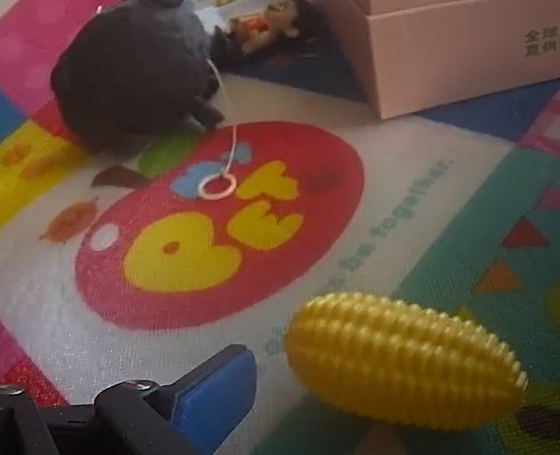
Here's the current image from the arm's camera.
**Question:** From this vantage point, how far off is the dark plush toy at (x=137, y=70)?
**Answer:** Approx. 27.5 cm

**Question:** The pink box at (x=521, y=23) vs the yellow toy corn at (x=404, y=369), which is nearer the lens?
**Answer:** The yellow toy corn

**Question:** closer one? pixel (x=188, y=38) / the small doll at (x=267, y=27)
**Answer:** Pixel (x=188, y=38)

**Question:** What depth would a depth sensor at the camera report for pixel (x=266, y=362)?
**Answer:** Approx. 17.9 cm

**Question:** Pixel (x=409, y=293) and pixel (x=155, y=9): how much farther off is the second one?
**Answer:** Approx. 8.8 cm

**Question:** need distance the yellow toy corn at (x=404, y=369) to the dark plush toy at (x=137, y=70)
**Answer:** Approx. 20.9 cm

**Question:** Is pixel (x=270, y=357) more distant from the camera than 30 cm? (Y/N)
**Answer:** N

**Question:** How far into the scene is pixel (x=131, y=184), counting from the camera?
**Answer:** Approx. 27.9 cm

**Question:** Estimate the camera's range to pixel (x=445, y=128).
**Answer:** Approx. 25.1 cm

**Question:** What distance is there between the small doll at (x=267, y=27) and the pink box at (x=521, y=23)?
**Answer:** Approx. 16.2 cm

